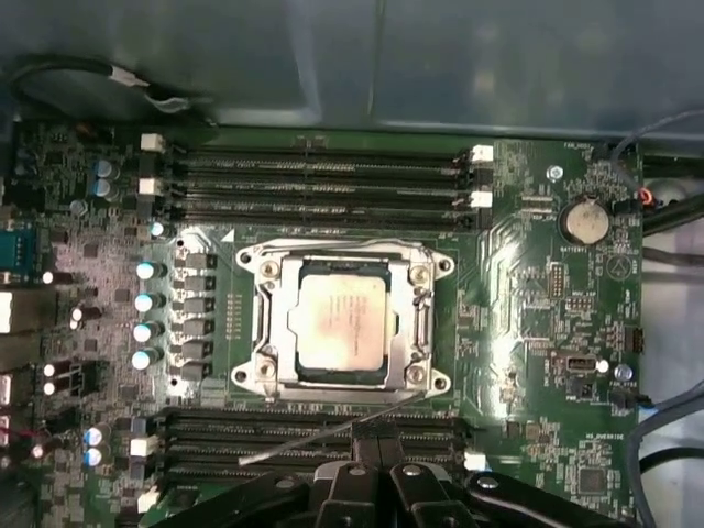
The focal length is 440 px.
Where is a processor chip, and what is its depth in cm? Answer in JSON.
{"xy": [338, 318], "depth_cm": 19.9}
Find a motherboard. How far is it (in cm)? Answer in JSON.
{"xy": [221, 294], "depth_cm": 20.6}
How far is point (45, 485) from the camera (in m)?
0.20
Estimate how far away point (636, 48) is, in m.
0.14
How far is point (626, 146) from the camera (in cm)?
20.1
